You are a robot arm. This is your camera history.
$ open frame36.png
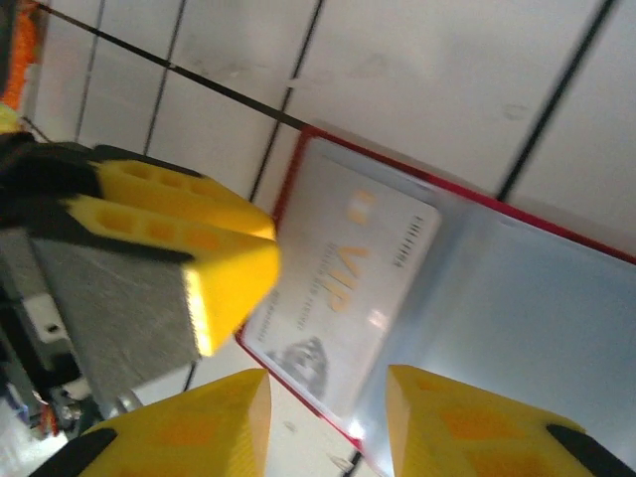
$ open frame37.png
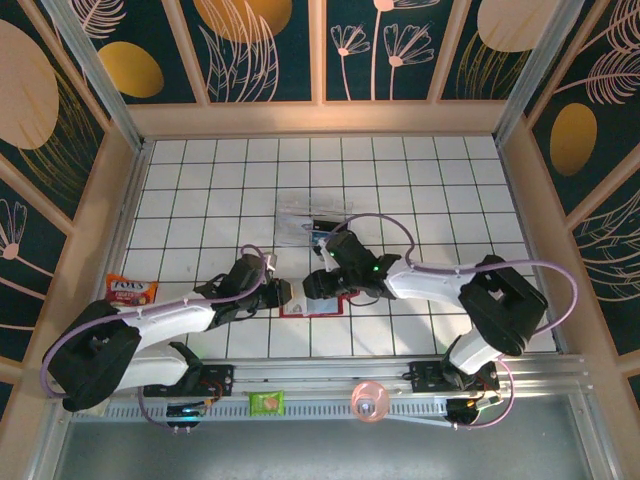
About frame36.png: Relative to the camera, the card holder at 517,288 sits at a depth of 107 mm.
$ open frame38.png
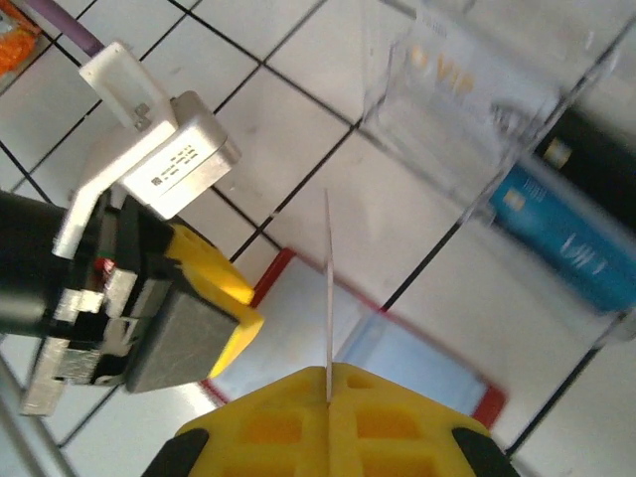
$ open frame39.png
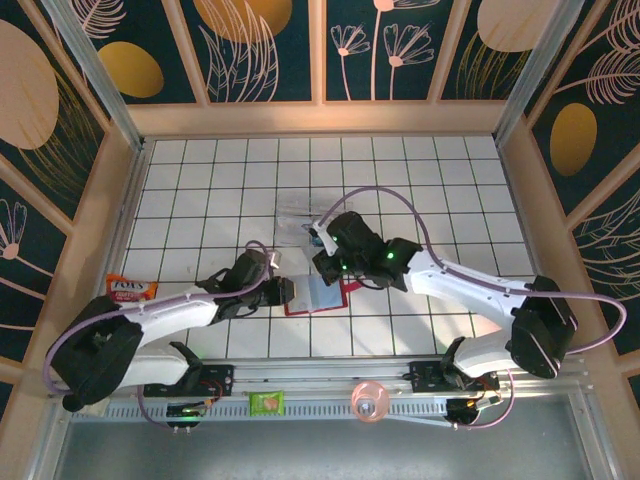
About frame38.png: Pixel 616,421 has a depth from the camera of 202 mm.
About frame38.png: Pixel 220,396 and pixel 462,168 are 213 mm apart.
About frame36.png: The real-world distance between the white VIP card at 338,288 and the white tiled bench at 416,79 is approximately 78 mm.
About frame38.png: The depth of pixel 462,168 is 255 mm.
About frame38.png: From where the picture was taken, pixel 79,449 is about 257 mm away.
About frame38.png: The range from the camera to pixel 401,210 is 257 mm.
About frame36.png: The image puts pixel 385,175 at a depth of 132 mm.
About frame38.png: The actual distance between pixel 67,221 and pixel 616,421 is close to 273 mm.
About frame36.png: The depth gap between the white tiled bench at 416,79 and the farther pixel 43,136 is 205 mm.
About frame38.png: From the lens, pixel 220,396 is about 245 mm away.
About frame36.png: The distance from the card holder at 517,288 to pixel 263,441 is 76 mm.
